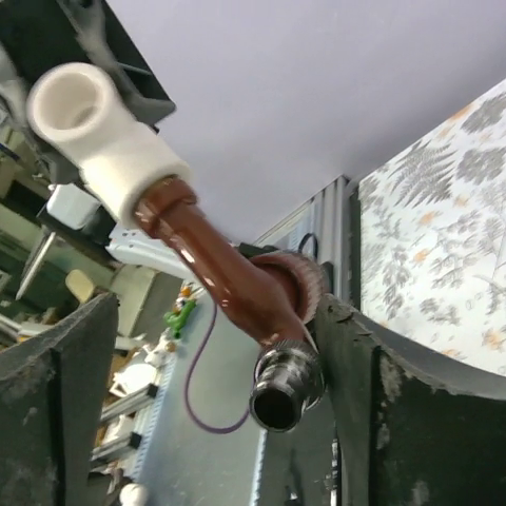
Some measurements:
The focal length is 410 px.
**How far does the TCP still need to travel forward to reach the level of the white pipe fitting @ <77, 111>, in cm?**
About 6.9 cm along the axis.

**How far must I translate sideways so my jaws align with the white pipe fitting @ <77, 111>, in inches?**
Roughly 2.2 in to the left for the white pipe fitting @ <77, 111>.

